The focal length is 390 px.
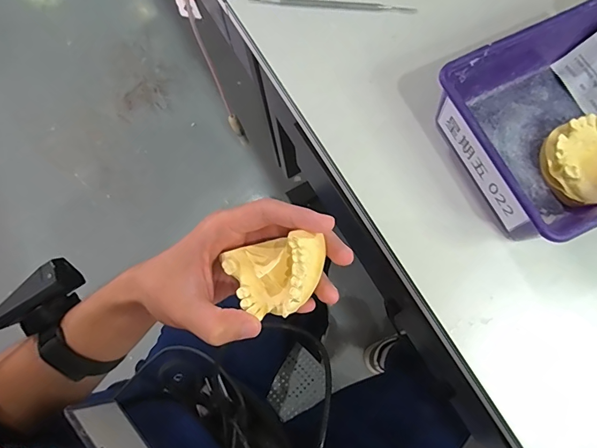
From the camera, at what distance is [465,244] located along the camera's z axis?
32.2 centimetres

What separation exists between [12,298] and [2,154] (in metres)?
1.269

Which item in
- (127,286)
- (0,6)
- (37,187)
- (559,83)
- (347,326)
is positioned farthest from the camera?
(0,6)

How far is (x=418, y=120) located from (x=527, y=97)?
0.336ft

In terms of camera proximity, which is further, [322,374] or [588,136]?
[322,374]

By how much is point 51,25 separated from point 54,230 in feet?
2.445

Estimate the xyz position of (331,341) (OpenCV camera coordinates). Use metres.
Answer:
(0.098, 0.341, 1.135)

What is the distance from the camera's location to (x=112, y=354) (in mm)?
339

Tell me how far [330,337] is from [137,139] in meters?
0.905

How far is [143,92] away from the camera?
1355mm

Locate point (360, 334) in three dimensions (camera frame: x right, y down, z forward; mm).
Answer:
(181, 322, 1133)

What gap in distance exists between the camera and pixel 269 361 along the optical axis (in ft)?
2.126

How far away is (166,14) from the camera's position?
1427 millimetres

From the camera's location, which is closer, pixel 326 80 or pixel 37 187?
pixel 326 80

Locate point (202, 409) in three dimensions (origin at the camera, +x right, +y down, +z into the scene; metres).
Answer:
(-0.125, 0.241, 0.510)

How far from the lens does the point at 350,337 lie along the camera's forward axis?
1136 mm

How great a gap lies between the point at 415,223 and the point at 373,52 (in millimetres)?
176

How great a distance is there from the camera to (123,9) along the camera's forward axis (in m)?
1.453

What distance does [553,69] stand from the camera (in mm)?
362

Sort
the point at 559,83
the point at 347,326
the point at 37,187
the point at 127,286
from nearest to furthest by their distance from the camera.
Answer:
1. the point at 127,286
2. the point at 559,83
3. the point at 347,326
4. the point at 37,187

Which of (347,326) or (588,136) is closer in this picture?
(588,136)

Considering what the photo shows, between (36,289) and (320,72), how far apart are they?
1.048 feet

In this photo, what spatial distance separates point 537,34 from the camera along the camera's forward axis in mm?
309
